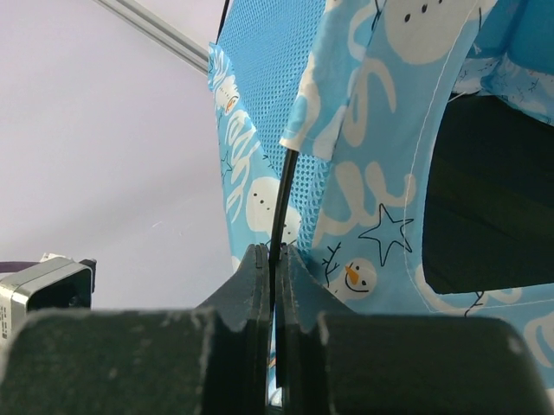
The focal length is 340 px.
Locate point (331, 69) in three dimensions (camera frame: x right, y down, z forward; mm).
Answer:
(18, -50, 119)

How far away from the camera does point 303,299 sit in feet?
0.277

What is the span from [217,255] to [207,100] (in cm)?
31.4

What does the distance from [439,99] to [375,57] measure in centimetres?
3.5

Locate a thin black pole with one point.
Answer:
[281, 199]

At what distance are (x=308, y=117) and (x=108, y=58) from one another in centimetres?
59.3

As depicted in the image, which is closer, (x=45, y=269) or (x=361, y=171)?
(x=361, y=171)

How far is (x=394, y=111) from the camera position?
0.446 ft

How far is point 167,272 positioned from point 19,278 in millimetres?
481

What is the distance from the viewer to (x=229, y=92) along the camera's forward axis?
0.830 ft

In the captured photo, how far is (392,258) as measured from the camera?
0.151 meters

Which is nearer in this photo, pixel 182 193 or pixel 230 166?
pixel 230 166

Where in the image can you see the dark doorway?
(493, 190)

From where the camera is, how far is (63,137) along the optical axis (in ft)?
1.773

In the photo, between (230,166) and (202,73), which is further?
(202,73)

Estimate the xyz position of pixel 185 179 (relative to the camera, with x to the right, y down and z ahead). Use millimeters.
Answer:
(-183, -59, 654)

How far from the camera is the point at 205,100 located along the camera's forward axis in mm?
672

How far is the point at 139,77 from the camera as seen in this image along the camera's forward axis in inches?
23.72

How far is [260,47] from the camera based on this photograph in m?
0.231
